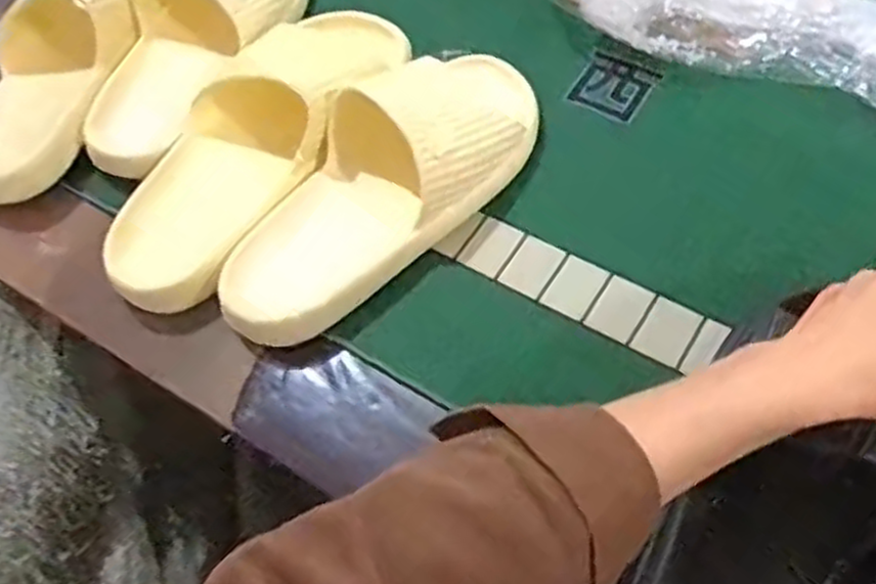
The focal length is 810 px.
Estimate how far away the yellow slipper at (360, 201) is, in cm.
50.2
